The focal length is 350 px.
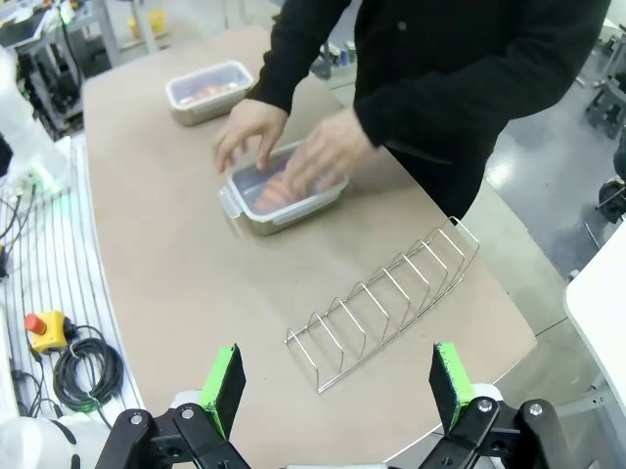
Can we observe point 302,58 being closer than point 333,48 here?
Yes

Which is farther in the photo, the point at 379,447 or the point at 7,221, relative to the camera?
the point at 7,221

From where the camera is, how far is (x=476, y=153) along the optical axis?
0.674 metres

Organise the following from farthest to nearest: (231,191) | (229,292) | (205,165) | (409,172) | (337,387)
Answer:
(409,172) → (205,165) → (231,191) → (229,292) → (337,387)

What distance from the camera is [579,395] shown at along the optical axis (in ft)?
4.040

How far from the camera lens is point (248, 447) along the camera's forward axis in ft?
1.385

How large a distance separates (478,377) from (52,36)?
264.1 cm

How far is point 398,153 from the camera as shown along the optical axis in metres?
0.735

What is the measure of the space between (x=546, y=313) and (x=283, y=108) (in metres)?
1.579

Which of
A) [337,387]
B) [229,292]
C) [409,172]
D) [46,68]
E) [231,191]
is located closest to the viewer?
[337,387]

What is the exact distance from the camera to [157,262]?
0.561 meters

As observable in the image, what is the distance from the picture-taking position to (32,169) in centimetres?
75.4

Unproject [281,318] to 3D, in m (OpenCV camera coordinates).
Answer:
(-0.048, 0.109, 0.521)

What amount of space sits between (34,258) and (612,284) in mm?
1363

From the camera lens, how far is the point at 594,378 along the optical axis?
4.152 feet

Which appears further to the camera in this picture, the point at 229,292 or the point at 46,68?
the point at 46,68

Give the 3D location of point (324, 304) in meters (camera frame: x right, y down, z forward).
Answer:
(0.017, 0.091, 0.535)

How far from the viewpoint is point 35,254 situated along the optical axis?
0.706 meters

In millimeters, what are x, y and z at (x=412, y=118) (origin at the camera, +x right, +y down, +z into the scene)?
(141, -180, 469)

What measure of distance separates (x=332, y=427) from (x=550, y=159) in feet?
7.851

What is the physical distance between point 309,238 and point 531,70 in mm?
439

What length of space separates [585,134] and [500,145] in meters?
1.050

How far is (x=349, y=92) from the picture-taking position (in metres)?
2.280
